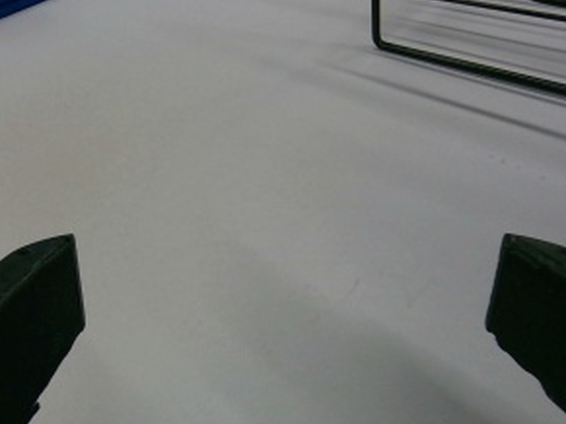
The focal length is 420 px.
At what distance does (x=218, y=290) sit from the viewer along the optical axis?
0.519ft

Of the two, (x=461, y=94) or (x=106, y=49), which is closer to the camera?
(x=461, y=94)

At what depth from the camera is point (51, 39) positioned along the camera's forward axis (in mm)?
325

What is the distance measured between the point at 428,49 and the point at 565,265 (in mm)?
184

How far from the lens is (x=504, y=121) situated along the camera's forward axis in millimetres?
192

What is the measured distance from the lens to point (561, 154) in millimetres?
176

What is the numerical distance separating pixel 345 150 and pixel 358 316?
0.081 metres

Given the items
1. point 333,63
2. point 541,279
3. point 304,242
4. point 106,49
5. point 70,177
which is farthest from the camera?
point 106,49

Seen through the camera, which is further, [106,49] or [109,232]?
[106,49]

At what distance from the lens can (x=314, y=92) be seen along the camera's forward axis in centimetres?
22.5

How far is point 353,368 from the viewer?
0.439 ft

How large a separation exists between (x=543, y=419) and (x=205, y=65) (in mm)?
236

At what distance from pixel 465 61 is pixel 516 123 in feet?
0.159

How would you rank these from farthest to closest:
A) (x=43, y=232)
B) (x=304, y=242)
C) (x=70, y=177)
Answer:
(x=70, y=177), (x=43, y=232), (x=304, y=242)

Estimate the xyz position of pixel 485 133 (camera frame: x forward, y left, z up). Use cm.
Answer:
(18.9, -8.6, 3.4)

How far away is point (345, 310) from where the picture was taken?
14.7cm

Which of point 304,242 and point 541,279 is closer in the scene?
point 541,279

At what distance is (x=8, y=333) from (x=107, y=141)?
0.185 metres

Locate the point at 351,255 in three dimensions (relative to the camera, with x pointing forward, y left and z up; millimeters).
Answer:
(160, -25, -16)

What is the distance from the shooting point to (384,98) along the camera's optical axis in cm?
21.4

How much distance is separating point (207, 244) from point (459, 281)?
0.095 metres

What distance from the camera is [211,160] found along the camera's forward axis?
20.5cm

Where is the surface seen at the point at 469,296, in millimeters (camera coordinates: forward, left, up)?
(144, -61, -28)
